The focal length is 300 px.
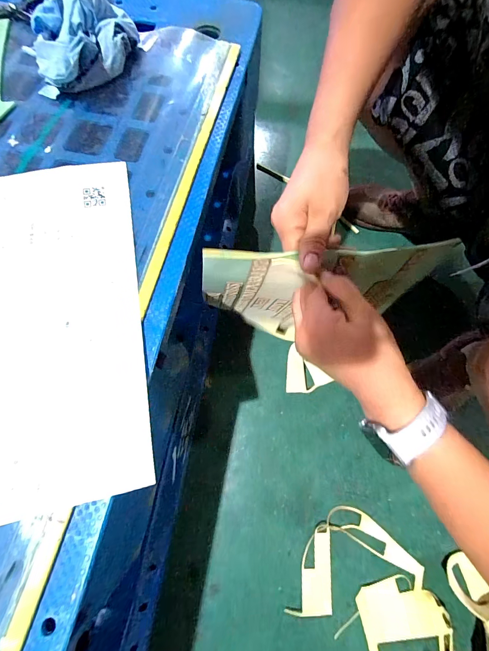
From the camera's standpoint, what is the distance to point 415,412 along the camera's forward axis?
22.1 centimetres

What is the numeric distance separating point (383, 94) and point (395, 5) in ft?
0.34

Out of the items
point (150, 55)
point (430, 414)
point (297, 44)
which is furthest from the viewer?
point (297, 44)

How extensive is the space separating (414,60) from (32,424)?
0.48m

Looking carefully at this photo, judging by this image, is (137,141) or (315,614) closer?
(137,141)

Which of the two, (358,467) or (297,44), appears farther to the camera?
(297,44)

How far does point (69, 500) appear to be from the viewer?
0.23 m

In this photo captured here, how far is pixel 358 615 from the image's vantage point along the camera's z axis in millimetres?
471

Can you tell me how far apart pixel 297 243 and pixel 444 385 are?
1.293 feet

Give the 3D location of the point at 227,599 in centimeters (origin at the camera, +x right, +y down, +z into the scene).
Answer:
(-2.0, 38.4, 49.0)

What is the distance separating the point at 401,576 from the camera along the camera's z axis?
483 mm

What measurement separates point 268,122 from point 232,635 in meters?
0.95

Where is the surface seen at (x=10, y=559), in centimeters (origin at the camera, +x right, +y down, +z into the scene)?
(-15.0, 14.8, 22.6)

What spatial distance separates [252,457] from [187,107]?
0.52 meters

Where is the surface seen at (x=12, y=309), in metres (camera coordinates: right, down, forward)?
(-0.194, -0.016, 0.266)

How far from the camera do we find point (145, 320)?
0.872 ft

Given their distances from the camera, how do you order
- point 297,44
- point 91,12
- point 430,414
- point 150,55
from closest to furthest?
point 430,414
point 91,12
point 150,55
point 297,44

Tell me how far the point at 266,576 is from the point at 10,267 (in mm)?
530

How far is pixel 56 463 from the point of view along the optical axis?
23.8cm

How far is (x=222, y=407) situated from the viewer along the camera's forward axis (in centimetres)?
54.3

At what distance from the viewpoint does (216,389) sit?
1.798 ft

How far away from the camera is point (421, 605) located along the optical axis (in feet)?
1.51

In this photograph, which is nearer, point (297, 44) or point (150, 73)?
point (150, 73)
